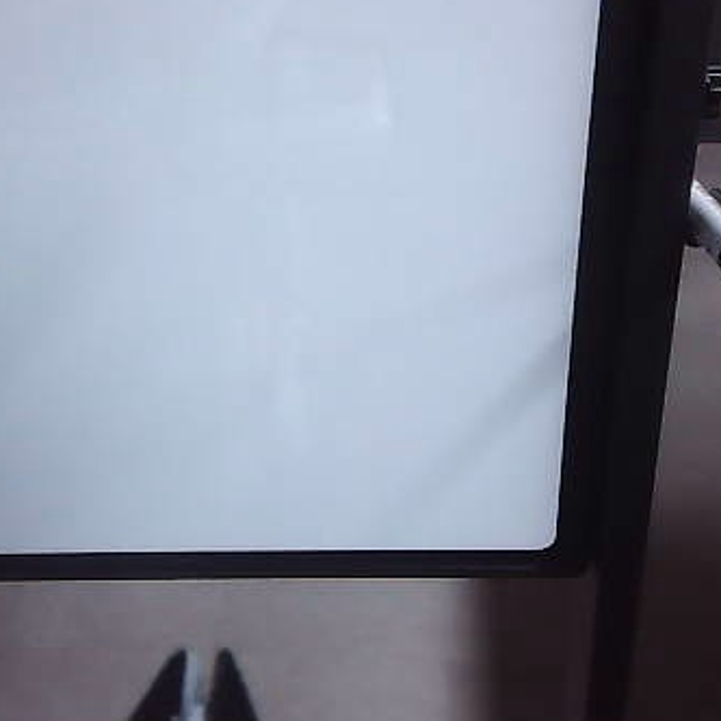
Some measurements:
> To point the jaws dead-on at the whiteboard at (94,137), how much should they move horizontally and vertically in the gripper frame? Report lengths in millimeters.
left: 77 mm / down: 73 mm
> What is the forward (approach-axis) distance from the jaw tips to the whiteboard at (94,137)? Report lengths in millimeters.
297 mm
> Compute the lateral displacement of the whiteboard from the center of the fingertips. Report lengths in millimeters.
left: 77 mm
